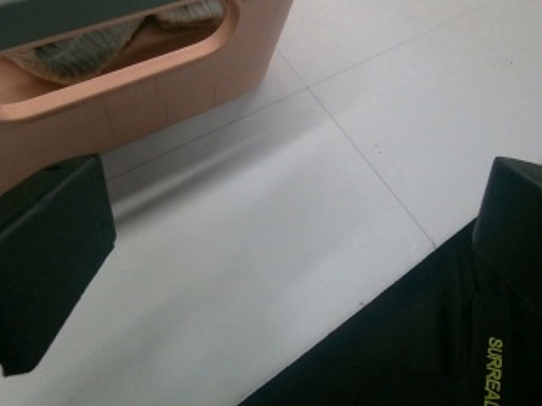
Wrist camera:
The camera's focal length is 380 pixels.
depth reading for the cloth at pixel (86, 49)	165 mm.
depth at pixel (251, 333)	152 mm.
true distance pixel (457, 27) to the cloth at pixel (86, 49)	231 mm.
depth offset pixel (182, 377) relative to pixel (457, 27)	-114 mm.
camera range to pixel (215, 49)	140 mm.
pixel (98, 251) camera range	83 mm.
